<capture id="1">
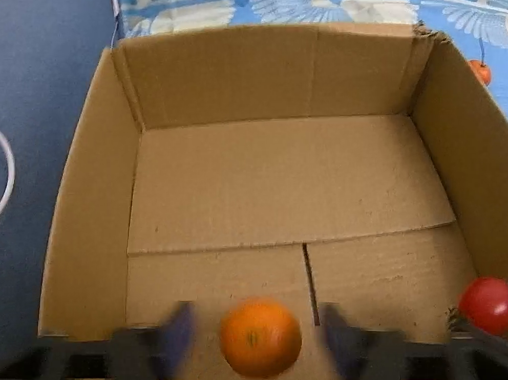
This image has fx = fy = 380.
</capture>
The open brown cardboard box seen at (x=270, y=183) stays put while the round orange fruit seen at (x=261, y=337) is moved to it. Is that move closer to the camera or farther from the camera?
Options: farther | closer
farther
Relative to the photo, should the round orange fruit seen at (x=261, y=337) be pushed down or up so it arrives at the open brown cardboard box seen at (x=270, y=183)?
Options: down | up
up
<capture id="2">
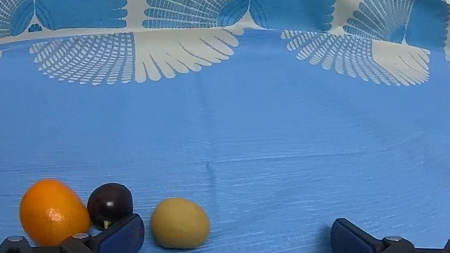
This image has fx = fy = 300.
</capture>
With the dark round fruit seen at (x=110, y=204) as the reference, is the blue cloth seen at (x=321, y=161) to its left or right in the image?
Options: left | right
right
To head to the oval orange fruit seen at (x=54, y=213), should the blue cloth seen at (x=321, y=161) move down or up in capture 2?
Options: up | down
down
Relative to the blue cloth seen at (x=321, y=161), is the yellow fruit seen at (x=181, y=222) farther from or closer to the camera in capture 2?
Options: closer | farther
closer
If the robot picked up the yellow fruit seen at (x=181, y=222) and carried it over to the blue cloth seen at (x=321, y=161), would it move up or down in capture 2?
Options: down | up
up
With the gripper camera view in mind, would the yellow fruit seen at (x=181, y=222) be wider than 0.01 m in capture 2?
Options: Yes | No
Yes
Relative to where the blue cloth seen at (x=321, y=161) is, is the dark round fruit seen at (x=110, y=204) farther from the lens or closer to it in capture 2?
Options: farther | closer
closer
